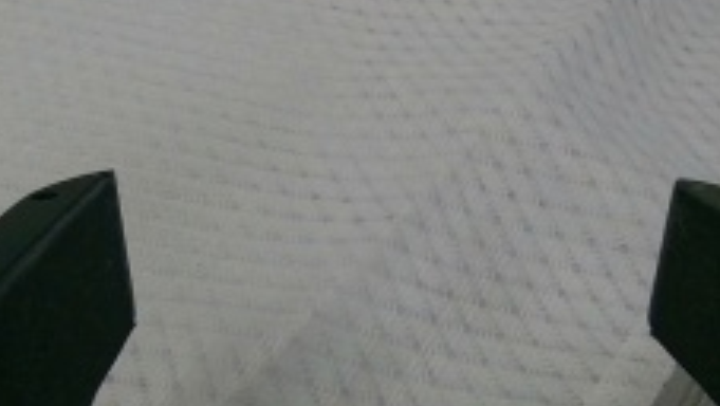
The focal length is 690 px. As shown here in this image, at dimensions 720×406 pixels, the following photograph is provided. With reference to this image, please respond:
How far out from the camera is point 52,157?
174mm

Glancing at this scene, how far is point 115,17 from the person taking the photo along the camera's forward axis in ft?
0.672

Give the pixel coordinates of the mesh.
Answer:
(340, 55)

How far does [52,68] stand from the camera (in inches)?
7.55

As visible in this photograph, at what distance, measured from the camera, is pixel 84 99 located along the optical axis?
0.607 feet

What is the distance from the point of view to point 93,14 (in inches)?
8.07

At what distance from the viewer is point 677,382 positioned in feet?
0.490

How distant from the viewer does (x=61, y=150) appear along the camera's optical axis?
17.5cm

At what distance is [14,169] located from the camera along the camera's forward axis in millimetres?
171

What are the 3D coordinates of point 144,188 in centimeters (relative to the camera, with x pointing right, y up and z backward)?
(-5.3, 0.3, -16.9)
